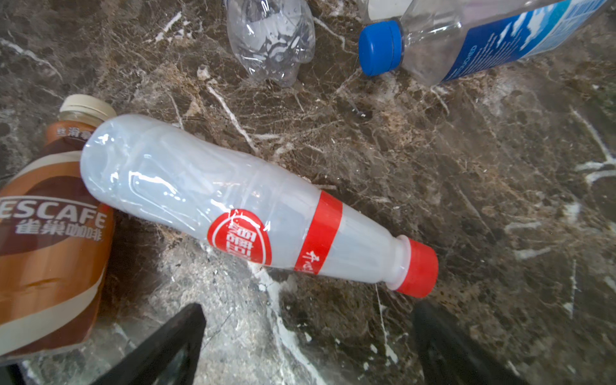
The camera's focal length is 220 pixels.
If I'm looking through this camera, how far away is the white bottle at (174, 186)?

Estimated at 11.6 centimetres.

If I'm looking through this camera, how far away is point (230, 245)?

Estimated at 11.5 centimetres.

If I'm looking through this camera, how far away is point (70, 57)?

Estimated at 21.8 centimetres.

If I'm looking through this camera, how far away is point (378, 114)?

Estimated at 17.5 centimetres.

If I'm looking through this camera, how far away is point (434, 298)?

Estimated at 13.9 centimetres.

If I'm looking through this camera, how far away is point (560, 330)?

Estimated at 13.0 centimetres.

